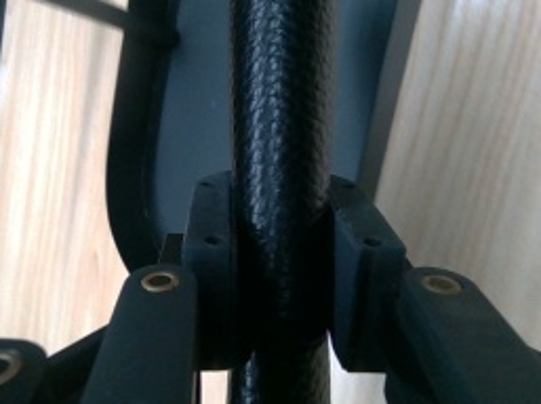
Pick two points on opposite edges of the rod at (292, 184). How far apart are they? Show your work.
Actual size ≈ 1.9 cm
Endpoints: (234, 184), (327, 185)
Apparent size = √((327 - 234)² + (185 - 184)²) = 93 px
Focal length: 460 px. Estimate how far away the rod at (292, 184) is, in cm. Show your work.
Depth = focal length × actual size / apparent size = 460 × 1.9 / 93 = 9.4 cm
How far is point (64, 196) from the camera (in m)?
0.354
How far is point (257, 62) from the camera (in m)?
0.090
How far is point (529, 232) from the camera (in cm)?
17.1
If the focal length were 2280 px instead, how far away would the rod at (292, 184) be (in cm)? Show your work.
Depth = focal length × actual size / apparent size = 2280 × 1.9 / 93 = 46.6 cm
